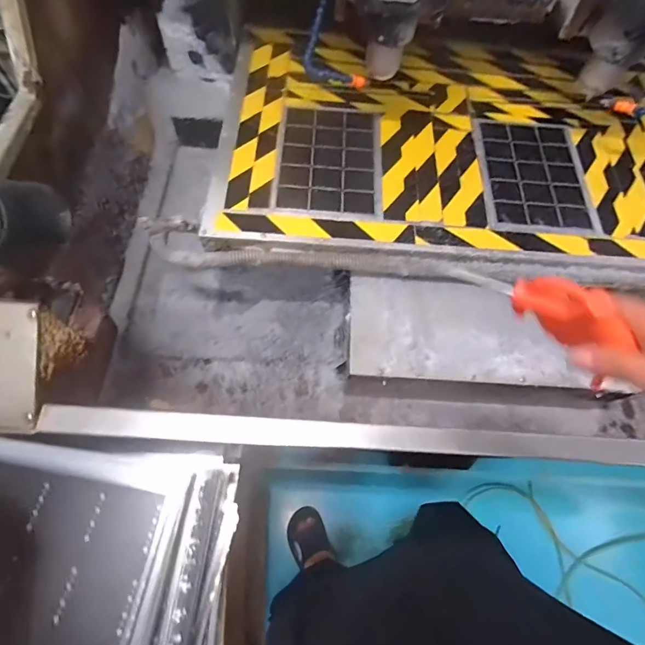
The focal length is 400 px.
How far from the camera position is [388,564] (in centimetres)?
43.1

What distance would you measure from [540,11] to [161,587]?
1.041 metres

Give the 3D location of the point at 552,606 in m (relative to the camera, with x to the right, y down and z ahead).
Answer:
(0.217, 0.268, 0.382)

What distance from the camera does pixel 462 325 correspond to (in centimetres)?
67.7

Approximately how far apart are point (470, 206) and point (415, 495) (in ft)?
2.918

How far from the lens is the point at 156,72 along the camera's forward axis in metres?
0.927

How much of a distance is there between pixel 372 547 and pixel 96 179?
1.175 m

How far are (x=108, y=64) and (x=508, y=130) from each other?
78.5 centimetres

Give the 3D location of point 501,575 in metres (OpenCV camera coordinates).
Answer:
(0.181, 0.255, 0.408)

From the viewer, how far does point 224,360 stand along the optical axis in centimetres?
78.7

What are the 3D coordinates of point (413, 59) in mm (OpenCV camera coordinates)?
(204, -588, 905)

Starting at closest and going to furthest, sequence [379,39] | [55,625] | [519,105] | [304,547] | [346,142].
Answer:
[55,625] → [379,39] → [346,142] → [519,105] → [304,547]

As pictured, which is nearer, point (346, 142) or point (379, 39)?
point (379, 39)

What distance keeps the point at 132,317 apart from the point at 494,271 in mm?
686

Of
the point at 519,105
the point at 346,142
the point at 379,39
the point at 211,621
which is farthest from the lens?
the point at 519,105

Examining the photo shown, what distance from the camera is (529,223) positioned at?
70.8 cm

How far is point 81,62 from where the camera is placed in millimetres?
673

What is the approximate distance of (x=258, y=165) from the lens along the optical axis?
2.415 feet

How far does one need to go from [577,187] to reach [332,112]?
48.3 cm

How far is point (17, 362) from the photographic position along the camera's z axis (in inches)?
16.34

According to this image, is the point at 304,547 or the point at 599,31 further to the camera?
the point at 304,547

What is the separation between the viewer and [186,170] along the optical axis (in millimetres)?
961

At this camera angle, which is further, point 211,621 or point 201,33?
point 201,33
